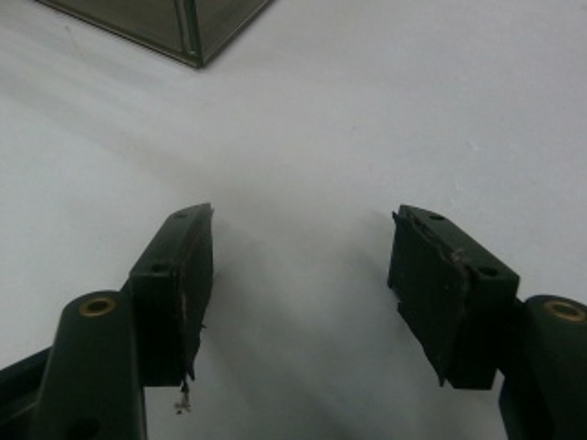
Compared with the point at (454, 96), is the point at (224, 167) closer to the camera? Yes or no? yes
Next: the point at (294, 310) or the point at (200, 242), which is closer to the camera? point at (200, 242)
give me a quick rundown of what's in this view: Two dark gripper fingers with ragged-edged pads reach in from the bottom left and right, with nothing held between them. The pale surface beyond is mostly bare, apart from the corner of a greenish-grey, box-like object at the top left.
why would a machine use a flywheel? It stores rotational energy, which helps keep the machine's speed steady when the load or drive force varies.
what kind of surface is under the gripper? A plain, whitish, smooth-looking surface
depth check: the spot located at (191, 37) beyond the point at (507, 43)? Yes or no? no
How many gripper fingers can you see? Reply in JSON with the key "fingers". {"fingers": 2}
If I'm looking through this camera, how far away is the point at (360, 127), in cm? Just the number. 14
